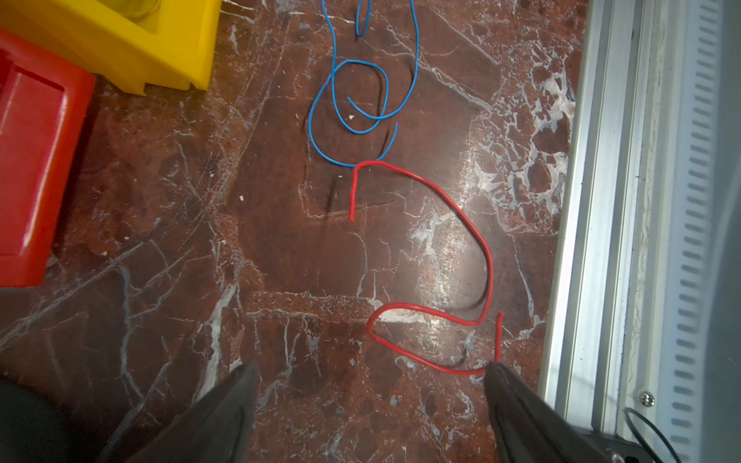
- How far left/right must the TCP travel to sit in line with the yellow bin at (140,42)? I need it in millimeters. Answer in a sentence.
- The lateral move that lines the hand up with the yellow bin at (140,42) is 120 mm to the left.
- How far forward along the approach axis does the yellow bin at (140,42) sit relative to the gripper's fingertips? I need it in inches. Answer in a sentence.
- Looking down the gripper's axis, the fingertips are behind the yellow bin at (140,42) by 3.9 in.
